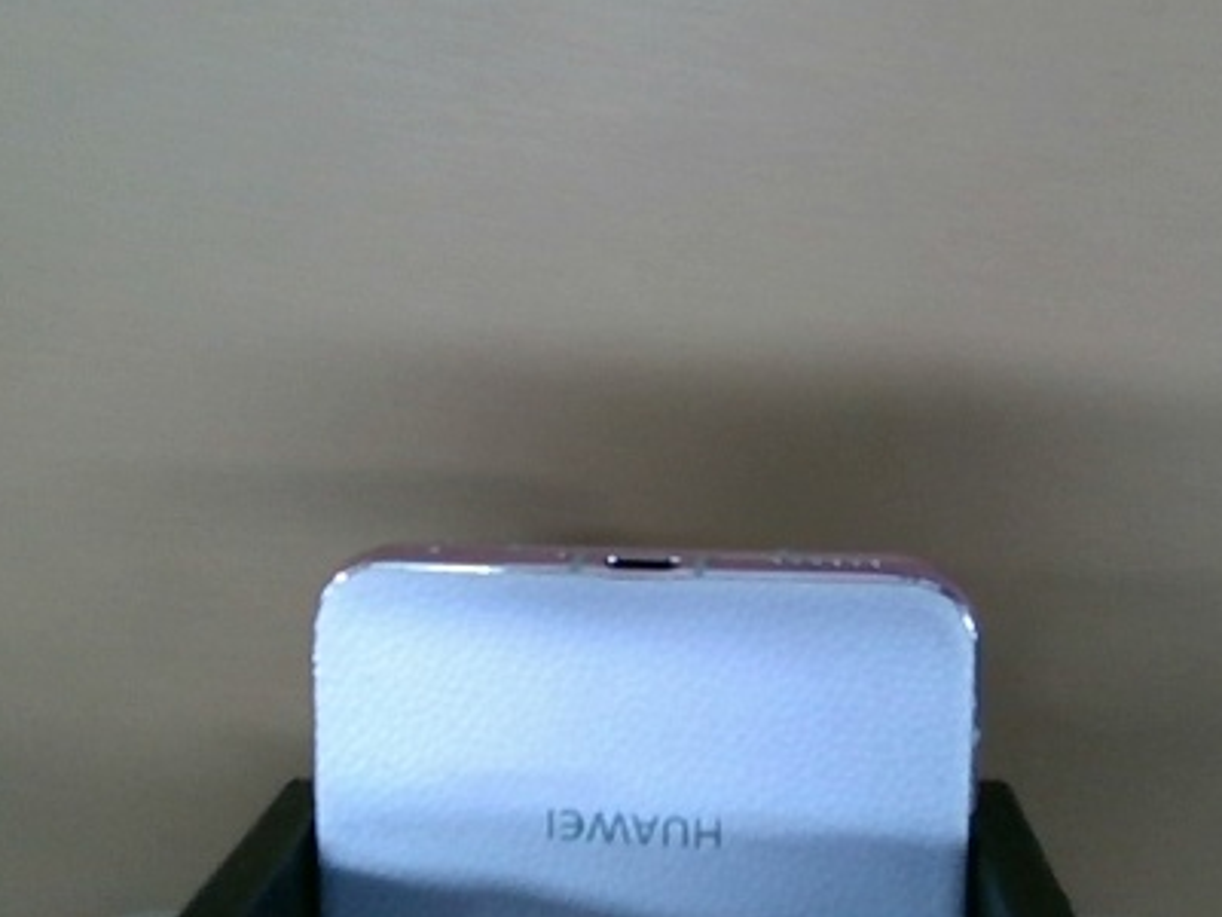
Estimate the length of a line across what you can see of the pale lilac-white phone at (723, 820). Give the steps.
Physical size ≈ 6.9 cm
Opposite edges: (319, 820), (966, 820)
Size in the image = 966 - 319 = 647 px
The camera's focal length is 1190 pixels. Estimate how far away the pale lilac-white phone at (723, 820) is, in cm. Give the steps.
Depth = focal length * physical size / size in the image = 1190 * 6.9 / 647 = 12.7 cm
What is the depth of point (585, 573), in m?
0.126
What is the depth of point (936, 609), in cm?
12.5
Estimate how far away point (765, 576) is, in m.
0.126
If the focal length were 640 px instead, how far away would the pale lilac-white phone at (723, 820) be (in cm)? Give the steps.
Depth = focal length * physical size / size in the image = 640 * 6.9 / 647 = 6.8 cm
